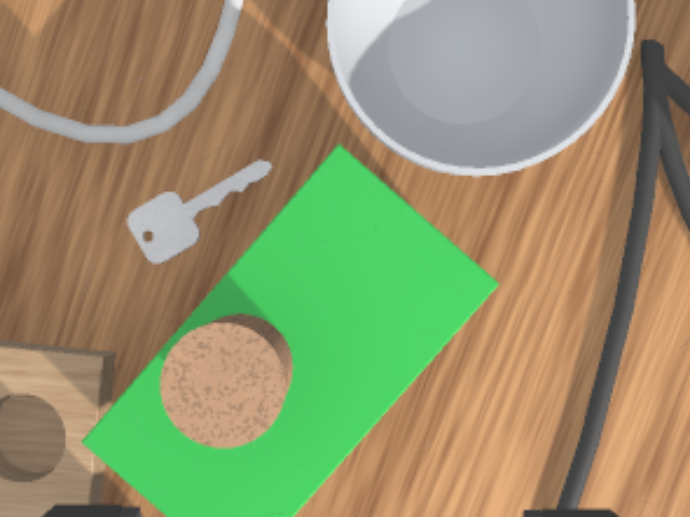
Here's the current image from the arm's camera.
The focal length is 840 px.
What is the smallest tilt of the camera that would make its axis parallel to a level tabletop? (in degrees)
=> 89
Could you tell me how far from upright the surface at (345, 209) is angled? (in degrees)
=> 90
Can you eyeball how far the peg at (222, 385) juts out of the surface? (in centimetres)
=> 4.0
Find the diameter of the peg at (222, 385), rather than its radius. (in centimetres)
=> 3.1
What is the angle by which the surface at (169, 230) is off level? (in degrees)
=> 0
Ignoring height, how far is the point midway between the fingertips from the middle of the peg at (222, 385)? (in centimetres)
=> 2.9
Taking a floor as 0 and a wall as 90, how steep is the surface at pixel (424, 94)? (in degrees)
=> 1
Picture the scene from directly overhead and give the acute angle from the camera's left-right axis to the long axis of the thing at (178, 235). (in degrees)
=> 30
